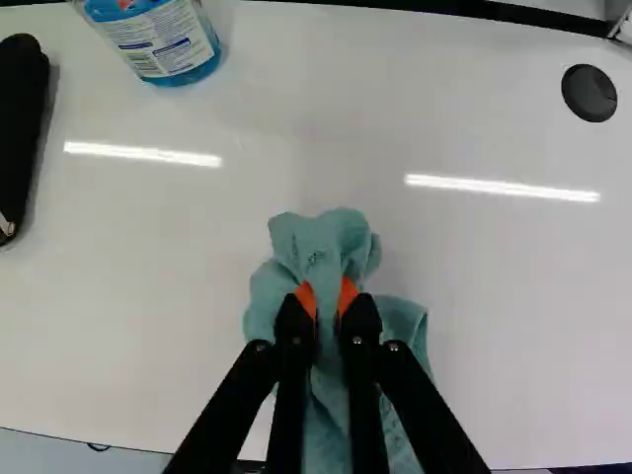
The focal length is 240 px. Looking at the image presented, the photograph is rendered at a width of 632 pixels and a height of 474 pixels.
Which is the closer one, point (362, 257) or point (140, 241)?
point (362, 257)

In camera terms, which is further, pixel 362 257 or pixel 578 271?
pixel 578 271

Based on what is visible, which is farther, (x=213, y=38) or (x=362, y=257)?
(x=213, y=38)

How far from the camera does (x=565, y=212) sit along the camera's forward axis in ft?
1.000

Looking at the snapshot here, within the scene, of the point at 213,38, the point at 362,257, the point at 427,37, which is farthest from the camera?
the point at 427,37

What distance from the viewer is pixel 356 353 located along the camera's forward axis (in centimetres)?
11.1

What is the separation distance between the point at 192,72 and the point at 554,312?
54.8 centimetres

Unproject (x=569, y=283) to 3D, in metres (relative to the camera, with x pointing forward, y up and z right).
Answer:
(0.299, -0.049, 0.316)

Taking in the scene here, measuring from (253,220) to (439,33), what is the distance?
0.361m

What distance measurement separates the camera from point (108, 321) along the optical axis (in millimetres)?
272

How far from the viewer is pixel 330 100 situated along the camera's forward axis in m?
0.308

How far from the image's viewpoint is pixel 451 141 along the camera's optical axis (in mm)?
308

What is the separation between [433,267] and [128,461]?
420 mm

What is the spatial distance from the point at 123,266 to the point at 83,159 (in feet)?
0.478

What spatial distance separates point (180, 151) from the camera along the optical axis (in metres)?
0.294

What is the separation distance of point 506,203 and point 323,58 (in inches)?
12.05

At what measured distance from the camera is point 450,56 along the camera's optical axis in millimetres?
316

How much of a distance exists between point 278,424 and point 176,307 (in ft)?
0.804

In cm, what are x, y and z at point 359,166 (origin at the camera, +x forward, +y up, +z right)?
(30.2, 10.2, 4.5)

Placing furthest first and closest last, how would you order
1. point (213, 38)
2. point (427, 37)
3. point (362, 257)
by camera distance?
point (427, 37), point (213, 38), point (362, 257)

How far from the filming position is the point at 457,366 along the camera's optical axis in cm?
28.9

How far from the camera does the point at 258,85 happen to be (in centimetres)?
30.6

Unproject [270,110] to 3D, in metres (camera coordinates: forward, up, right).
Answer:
(0.304, 0.176, -0.070)
